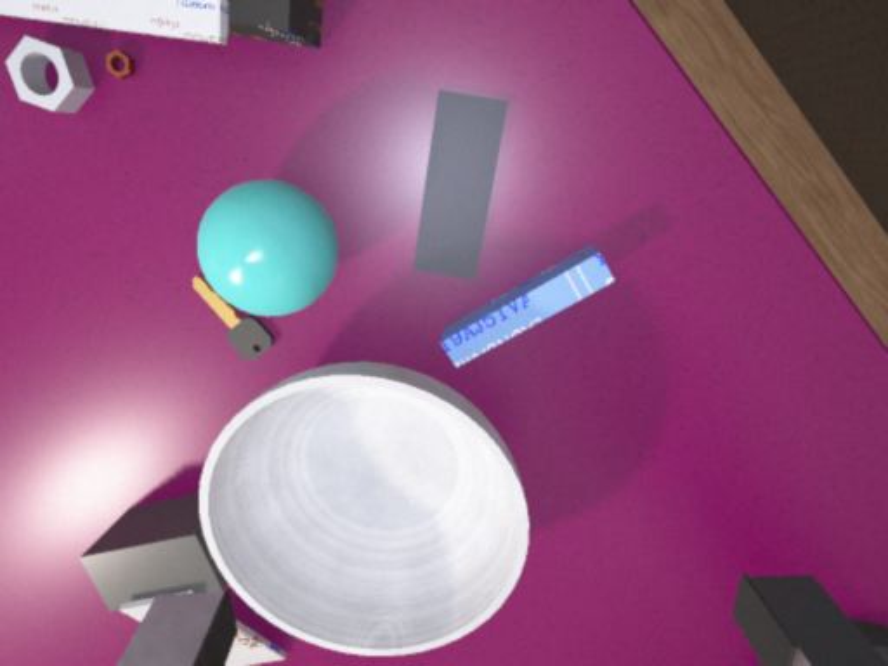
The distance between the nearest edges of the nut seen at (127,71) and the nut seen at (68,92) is 12 millimetres.
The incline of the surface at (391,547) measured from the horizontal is 37°.
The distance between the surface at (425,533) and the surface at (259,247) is 180 millimetres.
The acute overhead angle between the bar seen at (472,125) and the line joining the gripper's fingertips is 80°.
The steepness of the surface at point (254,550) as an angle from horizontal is 75°.
